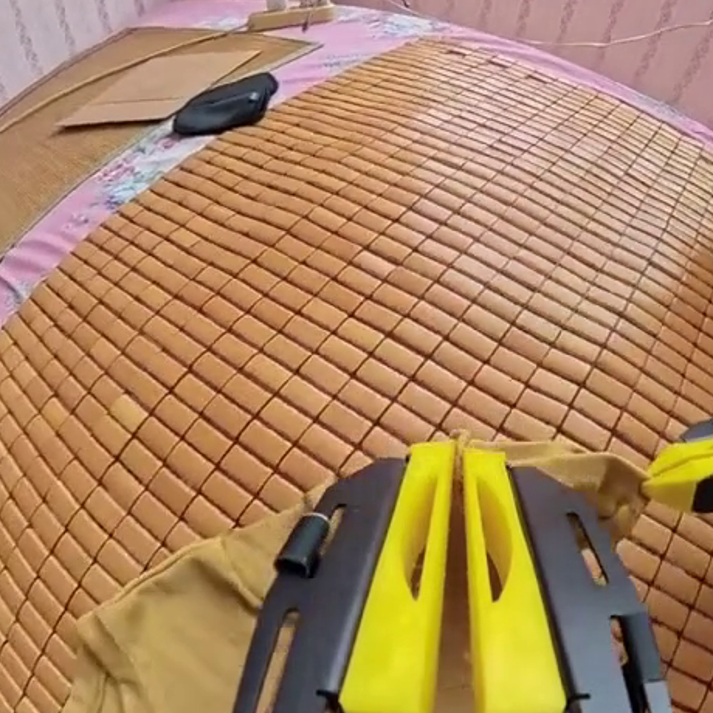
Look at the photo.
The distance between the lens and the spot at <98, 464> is 35.2 centimetres.
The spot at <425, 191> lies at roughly 49.4 centimetres from the camera.
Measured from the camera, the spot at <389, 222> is 46.8 centimetres away.
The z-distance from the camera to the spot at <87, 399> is 39.0 centimetres.
